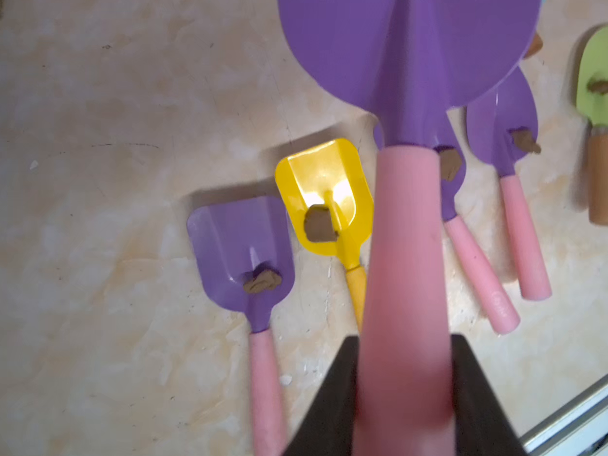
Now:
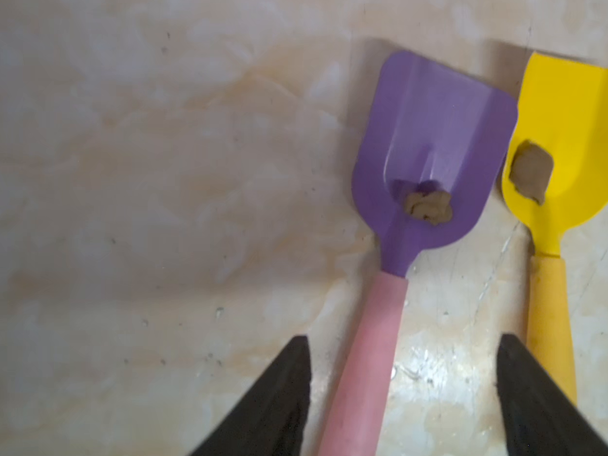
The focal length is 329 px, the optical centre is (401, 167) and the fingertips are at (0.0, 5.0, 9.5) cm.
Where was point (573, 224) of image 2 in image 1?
[363, 240]
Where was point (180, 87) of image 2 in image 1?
[82, 294]
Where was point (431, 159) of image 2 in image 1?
[253, 253]
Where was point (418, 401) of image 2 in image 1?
[312, 385]
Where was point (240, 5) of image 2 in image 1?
[91, 224]
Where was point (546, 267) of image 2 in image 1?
[351, 278]
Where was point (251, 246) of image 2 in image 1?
[172, 356]
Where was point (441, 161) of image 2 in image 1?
[259, 251]
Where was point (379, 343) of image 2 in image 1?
[262, 373]
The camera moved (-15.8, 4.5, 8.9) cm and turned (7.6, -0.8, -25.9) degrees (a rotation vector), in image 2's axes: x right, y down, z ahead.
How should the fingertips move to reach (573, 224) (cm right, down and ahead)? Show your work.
Match in image 1: (363, 240)
Lens distortion: small
With the camera's turn undone = (363, 240) rotated by (-7.6, 0.8, 25.9) degrees = (327, 262)
Parallax in x = 327 − 573 = -246 px
Pixels from centre = 327 − 401 = -74 px
Depth = (focal length × move right − pixels from centre × move ahead) / parallax = (329 × (-15.8) − (-74) × 8.9) / (-246) = (-5198.2 − (-658.6)) / (-246) = -4539.6 / (-246) = 18.5 cm
Right of the camera ≈ 9.6 cm
Down from the camera ≈ 3.0 cm
From the fingertips = (right, down, depth) − fingertips = (9.6, 3.0, 18.5) − (0.0, 5.0, 9.5) = (9.6, -2.0, 9.0) cm
Between the fingers? no
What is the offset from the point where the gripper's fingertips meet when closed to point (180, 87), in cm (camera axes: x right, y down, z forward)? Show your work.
Match in image 1: (82, 294)
Lens distortion: small
With the camera's turn undone = (82, 294) rotated by (-7.6, 0.8, 25.9) degrees = (48, 185)
Parallax in x = 48 − 180 = -132 px
Pixels from centre = 48 − 401 = -353 px
Depth = (focal length × move right − pixels from centre × move ahead) / parallax = (329 × (-15.8) − (-353) × 8.9) / (-132) = (-5198.2 − (-3141.7)) / (-132) = -2056.5 / (-132) = 15.6 cm
Right of the camera ≈ -10.5 cm
Down from the camera ≈ -3.5 cm
From the fingertips = (right, down, depth) − fingertips = (-10.5, -3.5, 15.6) − (0.0, 5.0, 9.5) = (-10.5, -8.5, 6.1) cm
Between the fingers? no
